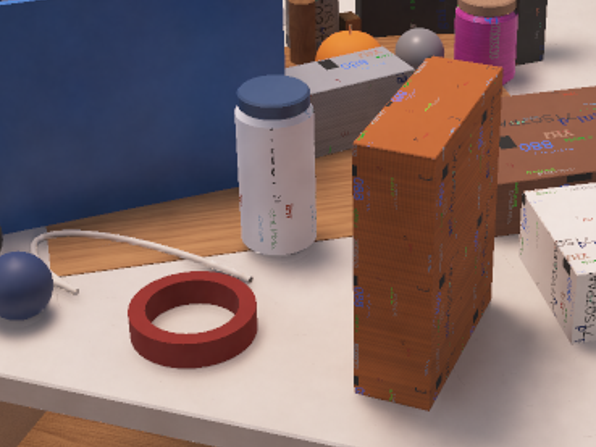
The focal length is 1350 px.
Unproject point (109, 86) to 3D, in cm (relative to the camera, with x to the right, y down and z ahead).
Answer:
(-16.8, -12.3, 122.7)

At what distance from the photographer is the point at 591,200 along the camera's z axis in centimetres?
115.3

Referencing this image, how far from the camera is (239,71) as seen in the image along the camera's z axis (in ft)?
4.152

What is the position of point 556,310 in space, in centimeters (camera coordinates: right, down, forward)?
(21.5, 7.3, 111.8)

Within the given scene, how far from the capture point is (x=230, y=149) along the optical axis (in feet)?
4.274

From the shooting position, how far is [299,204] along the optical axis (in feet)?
3.897

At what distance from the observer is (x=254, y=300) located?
111.8cm

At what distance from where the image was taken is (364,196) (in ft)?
3.126

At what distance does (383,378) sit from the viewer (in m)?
1.028

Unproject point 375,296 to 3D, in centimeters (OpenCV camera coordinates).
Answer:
(5.7, 5.3, 99.3)

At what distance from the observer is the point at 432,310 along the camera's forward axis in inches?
38.50

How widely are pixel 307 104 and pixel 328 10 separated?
0.443m

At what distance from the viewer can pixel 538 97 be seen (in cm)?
135.2
